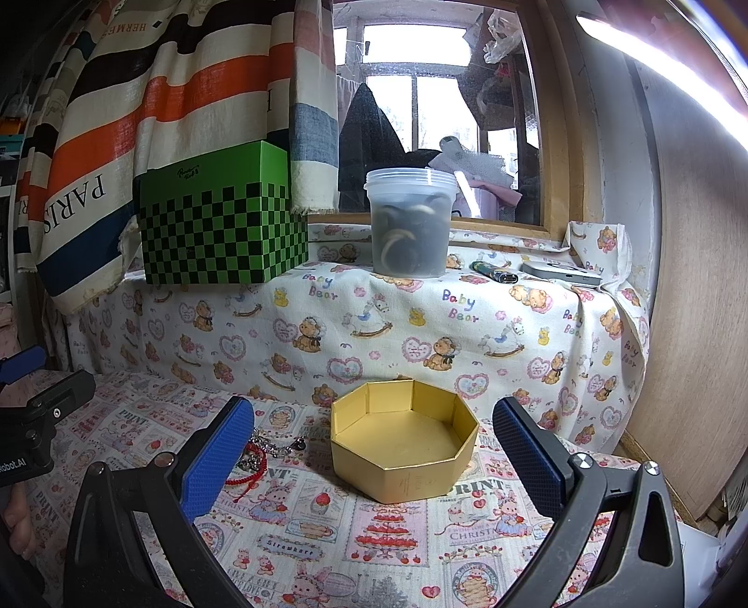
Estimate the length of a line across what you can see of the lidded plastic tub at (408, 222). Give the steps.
Physical size ≈ 7.8 cm
Edges: (370, 223), (450, 223)
Size in the image = 450 − 370 = 80 px
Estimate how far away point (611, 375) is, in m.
0.25
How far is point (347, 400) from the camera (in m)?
0.26
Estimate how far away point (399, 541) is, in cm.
14.5
